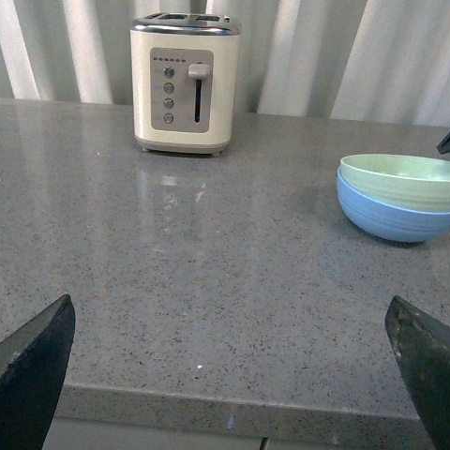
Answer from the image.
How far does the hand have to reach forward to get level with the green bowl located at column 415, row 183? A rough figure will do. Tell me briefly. Close to 233 millimetres.
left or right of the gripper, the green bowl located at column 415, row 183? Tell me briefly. Right, as far as I can tell.
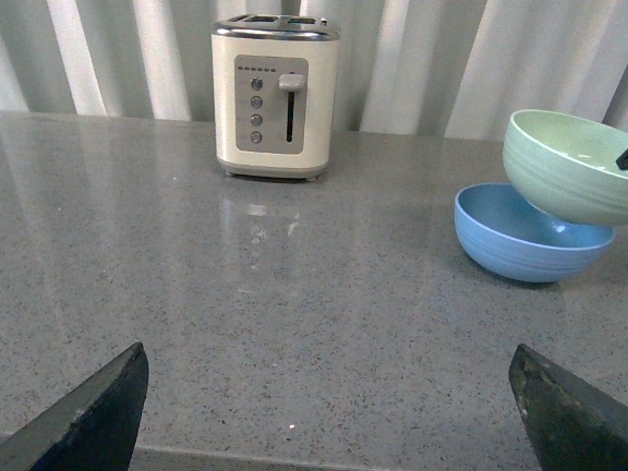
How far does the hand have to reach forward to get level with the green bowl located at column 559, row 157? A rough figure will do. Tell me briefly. Close to 246 millimetres.
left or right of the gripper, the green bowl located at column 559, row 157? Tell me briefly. Right, as far as I can tell.
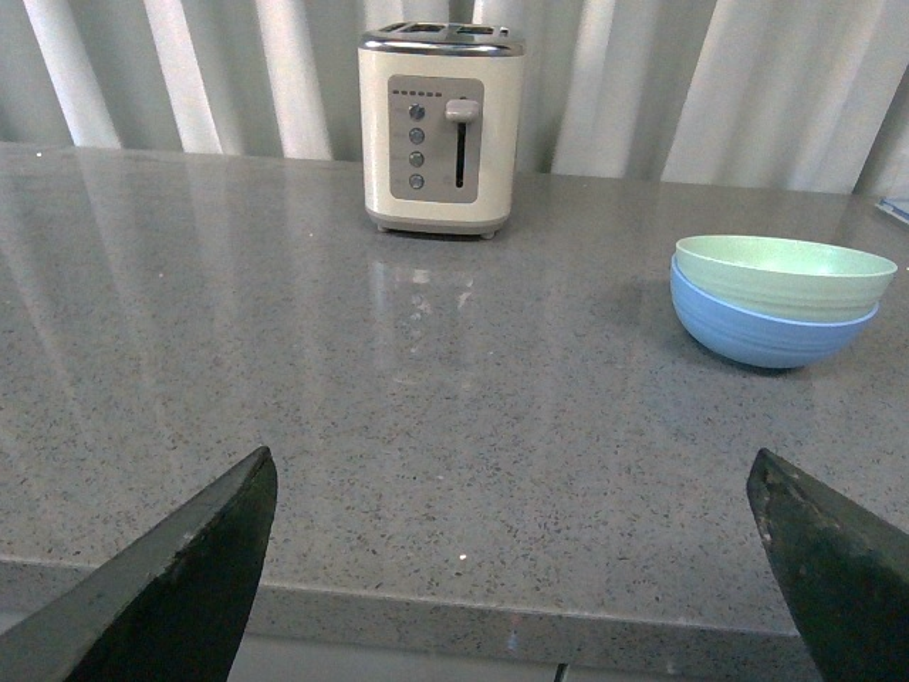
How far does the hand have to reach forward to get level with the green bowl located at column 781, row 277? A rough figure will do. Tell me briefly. Close to 235 millimetres.
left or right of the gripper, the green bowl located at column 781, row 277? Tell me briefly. Right, as far as I can tell.
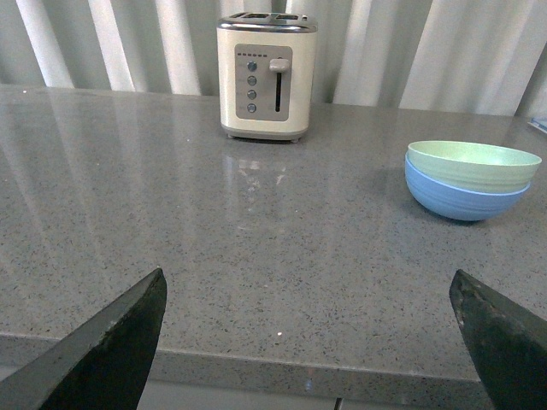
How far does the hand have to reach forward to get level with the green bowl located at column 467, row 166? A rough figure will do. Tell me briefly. Close to 237 millimetres.
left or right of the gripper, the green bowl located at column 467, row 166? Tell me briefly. Right, as far as I can tell.
